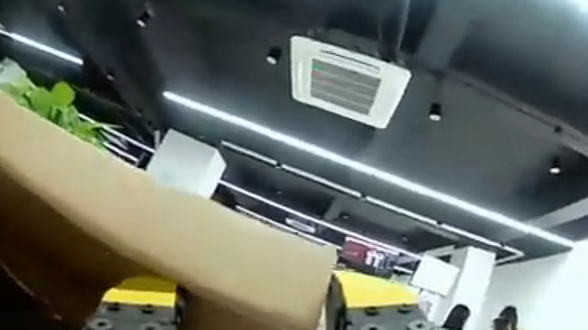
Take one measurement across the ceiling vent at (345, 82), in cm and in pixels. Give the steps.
Actual span ≈ 94.8 cm
Edge pixels: (292, 65), (400, 101)
Span in pixels = √((400 - 292)² + (101 - 65)²) = 114 px
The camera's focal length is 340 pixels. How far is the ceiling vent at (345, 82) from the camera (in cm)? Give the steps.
Depth = focal length · actual span / span in pixels = 340 · 94.8 / 114 = 282.7 cm
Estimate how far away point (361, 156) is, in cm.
401.6
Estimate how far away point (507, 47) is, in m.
1.888
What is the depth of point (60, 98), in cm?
68.9
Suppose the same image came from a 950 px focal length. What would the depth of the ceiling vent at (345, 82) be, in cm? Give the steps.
Depth = focal length · actual span / span in pixels = 950 · 94.8 / 114 = 790.0 cm
